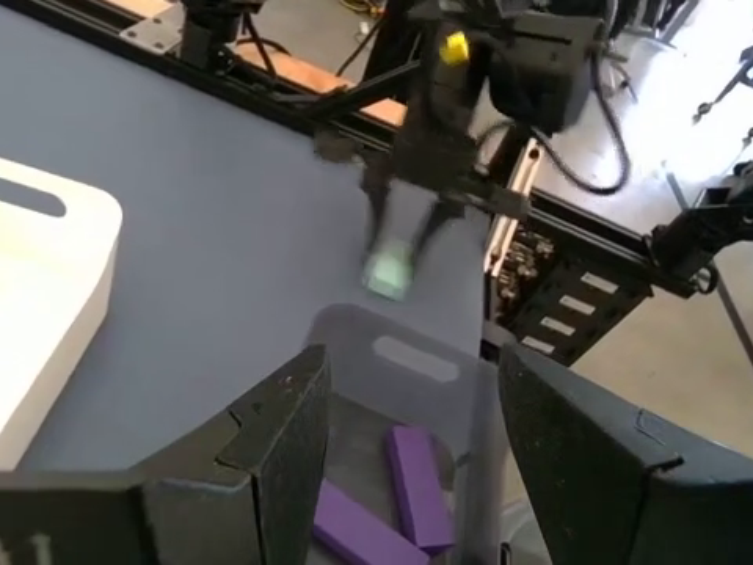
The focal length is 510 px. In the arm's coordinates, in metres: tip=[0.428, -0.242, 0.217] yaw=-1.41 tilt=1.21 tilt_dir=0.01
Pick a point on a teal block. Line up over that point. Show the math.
Teal block: at (388, 275)
Where the gripper would land: below the picture
Gap right in the picture ~ 0.077 m
Gap up in the picture ~ 0.255 m
Picture right, in the arm's axes = (cos(yaw), sin(yaw)) = (cos(-1.41), sin(-1.41)) = (0.160, -0.987)
Picture up, in the arm's axes = (-sin(yaw), cos(yaw)) = (0.987, 0.160)
Move = gap right * picture right + gap up * picture up = 0.077 * (0.160, -0.987) + 0.255 * (0.987, 0.160) = (0.264, -0.035) m
New position = tip + move = (0.428, -0.242) + (0.264, -0.035) = (0.692, -0.277) m
Distance to move = sqrt(0.264**2 + (-0.035)**2) = 0.266 m
Lined up before the move (within 0.02 m)? 0.266 >= 0.02, so no
